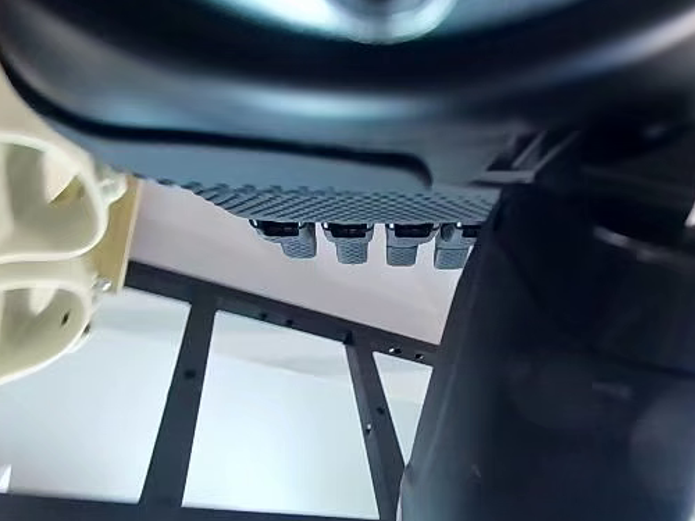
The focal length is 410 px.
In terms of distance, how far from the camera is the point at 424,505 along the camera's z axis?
6.2cm

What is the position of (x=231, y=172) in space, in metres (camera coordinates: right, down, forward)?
(-0.018, -0.013, 0.068)

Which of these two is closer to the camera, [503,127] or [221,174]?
[503,127]

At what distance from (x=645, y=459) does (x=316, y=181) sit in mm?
58

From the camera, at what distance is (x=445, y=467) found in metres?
0.06

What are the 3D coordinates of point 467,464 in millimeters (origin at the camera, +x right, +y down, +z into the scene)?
(16, 28, 53)

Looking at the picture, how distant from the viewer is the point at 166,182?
0.07m

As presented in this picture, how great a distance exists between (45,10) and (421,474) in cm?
7.5

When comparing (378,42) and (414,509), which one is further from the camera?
(414,509)

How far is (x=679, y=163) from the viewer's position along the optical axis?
0.145ft

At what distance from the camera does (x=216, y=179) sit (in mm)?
72

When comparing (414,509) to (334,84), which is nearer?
(334,84)

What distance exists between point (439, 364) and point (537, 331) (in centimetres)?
2.3

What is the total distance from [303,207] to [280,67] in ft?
0.13

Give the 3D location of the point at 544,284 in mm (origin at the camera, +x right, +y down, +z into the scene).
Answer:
(24, 3, 48)

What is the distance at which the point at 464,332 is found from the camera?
5.8cm

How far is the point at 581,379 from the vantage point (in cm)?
4.6

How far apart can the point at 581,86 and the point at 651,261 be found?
20mm

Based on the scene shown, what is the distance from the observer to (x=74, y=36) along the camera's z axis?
0.05m

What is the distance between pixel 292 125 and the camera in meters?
0.05
